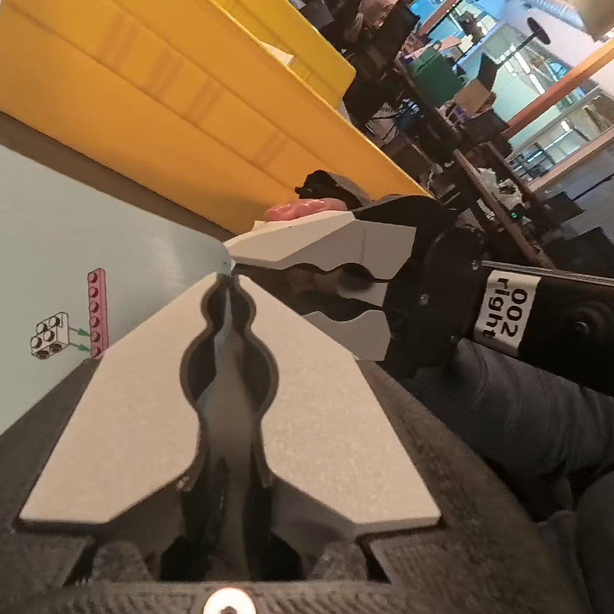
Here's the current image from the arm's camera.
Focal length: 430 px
The photo places the point at (x=608, y=548) at a depth of 327 mm.
The 3D distance between the point at (x=485, y=127) and the point at (x=288, y=312) comes to 4936 mm.
From the viewpoint of this photo, the point at (x=485, y=127) is 4479 mm away.
The distance between the lens and the point at (x=299, y=46) is 389 mm.
Of the point at (x=148, y=2) and the point at (x=554, y=247), the camera is farther from the point at (x=554, y=247).
From the viewpoint of this photo, the point at (x=169, y=122) is 214 mm away.
